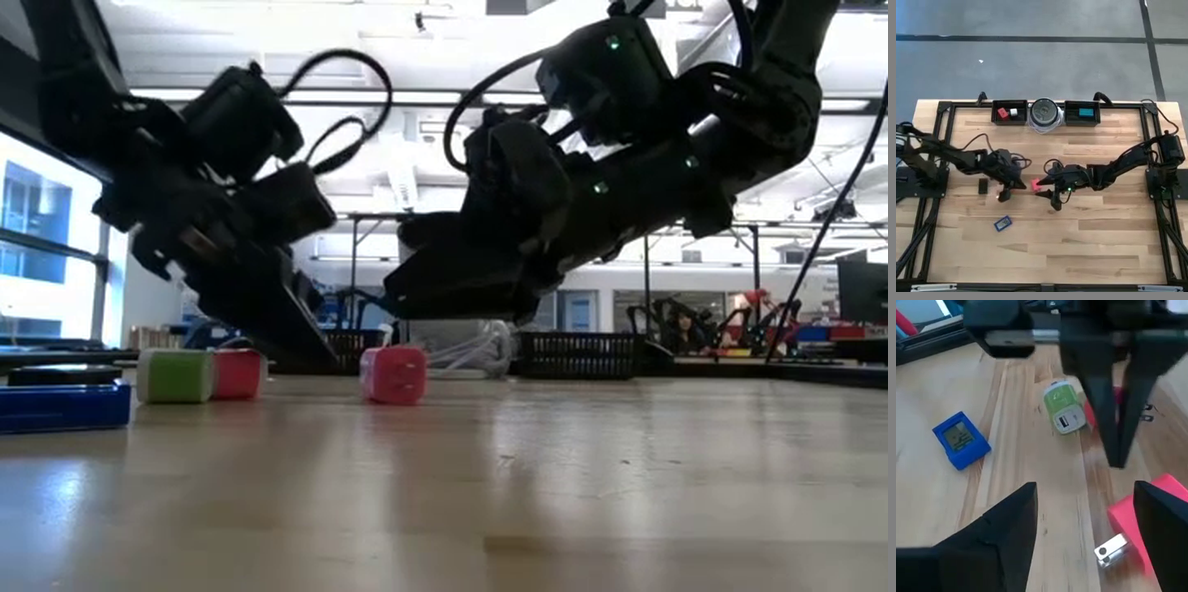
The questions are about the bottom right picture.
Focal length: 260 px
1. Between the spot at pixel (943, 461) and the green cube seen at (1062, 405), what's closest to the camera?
The green cube seen at (1062, 405) is nearer.
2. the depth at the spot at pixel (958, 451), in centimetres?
I'd estimate 23.3 centimetres.
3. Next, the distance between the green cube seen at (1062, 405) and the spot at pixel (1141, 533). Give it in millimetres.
Approximately 132 millimetres.
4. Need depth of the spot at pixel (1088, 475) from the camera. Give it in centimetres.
The spot at pixel (1088, 475) sits about 18.9 centimetres away.
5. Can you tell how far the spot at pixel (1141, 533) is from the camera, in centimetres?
9.4 centimetres from the camera.
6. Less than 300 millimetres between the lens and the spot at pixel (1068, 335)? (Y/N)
Y
